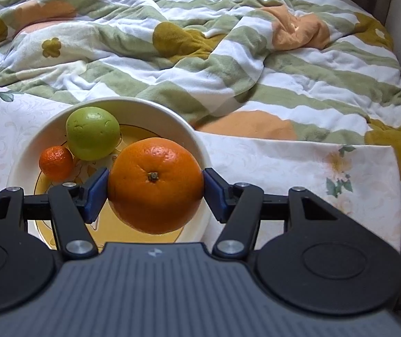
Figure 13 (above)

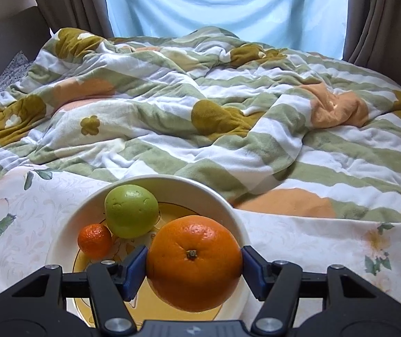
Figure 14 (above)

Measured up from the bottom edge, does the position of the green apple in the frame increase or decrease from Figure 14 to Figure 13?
Increase
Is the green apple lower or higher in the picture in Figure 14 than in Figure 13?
Lower
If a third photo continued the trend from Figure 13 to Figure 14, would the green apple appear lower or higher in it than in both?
Lower
